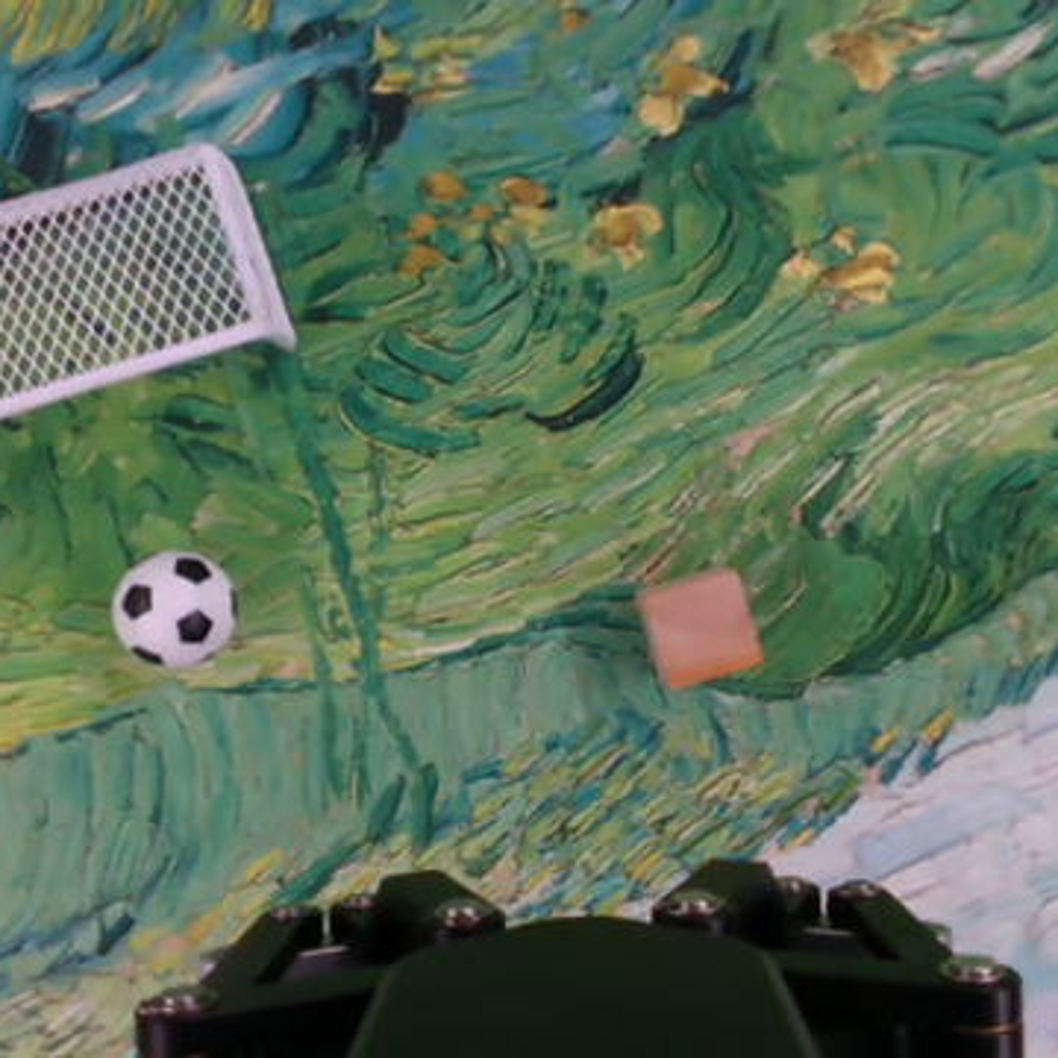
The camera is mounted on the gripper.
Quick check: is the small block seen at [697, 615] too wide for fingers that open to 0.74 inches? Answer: yes
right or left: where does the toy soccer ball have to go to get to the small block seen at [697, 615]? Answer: right
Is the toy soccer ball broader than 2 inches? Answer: no
